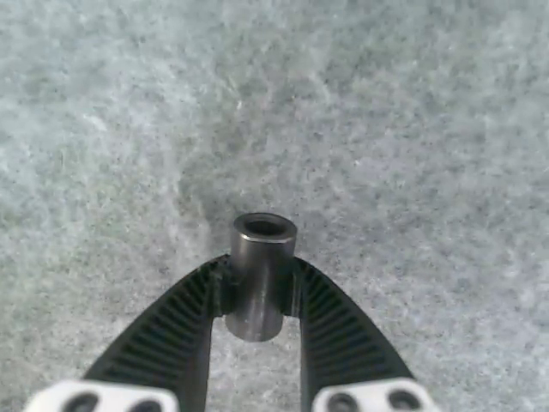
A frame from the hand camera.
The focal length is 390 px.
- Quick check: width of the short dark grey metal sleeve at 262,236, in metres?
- To fit around the short dark grey metal sleeve at 262,236, the fingers should spread 0.016m.
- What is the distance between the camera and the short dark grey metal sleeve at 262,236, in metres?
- In camera coordinates, the short dark grey metal sleeve at 262,236 has a depth of 0.108m.
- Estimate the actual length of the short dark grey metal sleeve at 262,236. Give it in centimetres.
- The object referred to as the short dark grey metal sleeve at 262,236 is roughly 4.0cm long.
